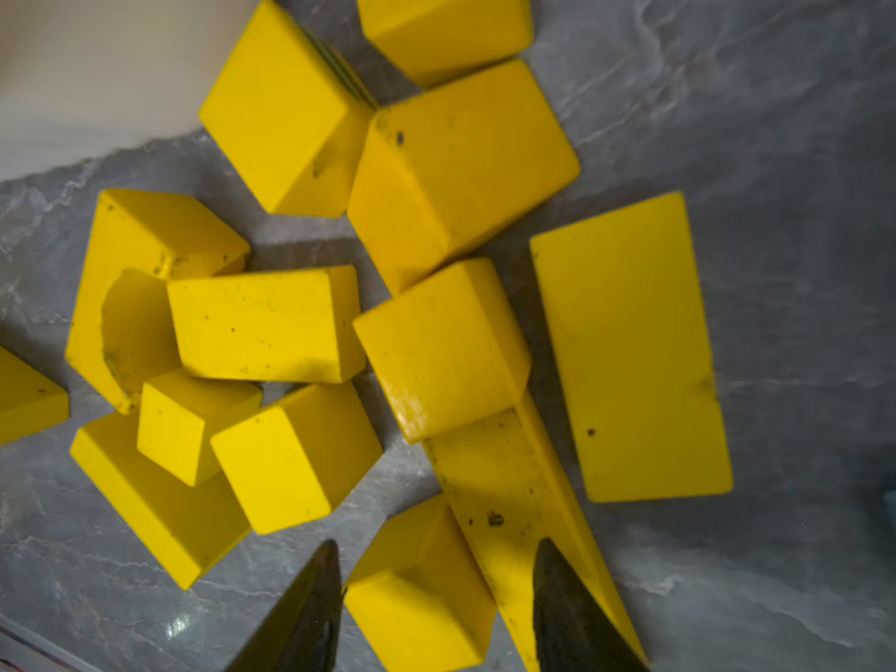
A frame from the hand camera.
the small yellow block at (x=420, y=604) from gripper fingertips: 15 millimetres
